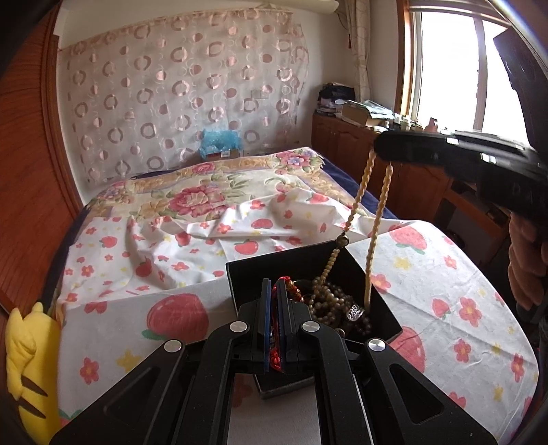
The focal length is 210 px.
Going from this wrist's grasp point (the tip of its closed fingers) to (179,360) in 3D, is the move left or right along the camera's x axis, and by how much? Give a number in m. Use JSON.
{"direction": "left", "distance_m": 0.032}

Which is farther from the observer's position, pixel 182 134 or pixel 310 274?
pixel 182 134

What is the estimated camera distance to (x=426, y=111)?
128.9 cm

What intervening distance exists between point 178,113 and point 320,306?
6.238 feet

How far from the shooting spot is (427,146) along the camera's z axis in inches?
3.23

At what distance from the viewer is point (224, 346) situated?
67mm

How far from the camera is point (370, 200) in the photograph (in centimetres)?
96.2

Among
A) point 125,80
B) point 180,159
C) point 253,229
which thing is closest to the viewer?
point 253,229

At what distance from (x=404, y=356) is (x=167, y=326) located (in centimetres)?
26.6

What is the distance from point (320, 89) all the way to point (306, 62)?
338 millimetres

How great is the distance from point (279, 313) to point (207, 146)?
193.3 centimetres

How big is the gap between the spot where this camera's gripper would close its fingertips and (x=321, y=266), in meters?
0.119

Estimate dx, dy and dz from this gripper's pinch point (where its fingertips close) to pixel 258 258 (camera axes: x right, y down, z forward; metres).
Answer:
(-0.015, -0.009, 0.077)

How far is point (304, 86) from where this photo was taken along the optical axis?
170.8 centimetres

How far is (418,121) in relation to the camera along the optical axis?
4.352 ft

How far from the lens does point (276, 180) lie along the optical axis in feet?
3.560

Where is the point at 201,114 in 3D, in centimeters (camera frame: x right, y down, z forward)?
(-64.4, -104.7, 158.3)

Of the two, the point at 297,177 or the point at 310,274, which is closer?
the point at 310,274

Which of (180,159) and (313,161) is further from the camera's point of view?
(180,159)

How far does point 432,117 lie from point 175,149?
2.130 meters

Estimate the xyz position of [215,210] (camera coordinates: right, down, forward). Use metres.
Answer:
(-0.246, -0.094, 0.862)

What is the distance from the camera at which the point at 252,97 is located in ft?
5.362

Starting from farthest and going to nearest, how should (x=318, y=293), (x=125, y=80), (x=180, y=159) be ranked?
(x=180, y=159) > (x=125, y=80) > (x=318, y=293)

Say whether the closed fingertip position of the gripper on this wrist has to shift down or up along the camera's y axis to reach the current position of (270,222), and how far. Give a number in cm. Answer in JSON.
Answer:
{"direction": "up", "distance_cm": 7.4}

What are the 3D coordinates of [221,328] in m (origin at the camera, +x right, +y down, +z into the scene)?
(-0.021, 0.039, 0.077)

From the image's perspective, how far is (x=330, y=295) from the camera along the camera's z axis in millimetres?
197

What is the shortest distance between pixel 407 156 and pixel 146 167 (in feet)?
6.729
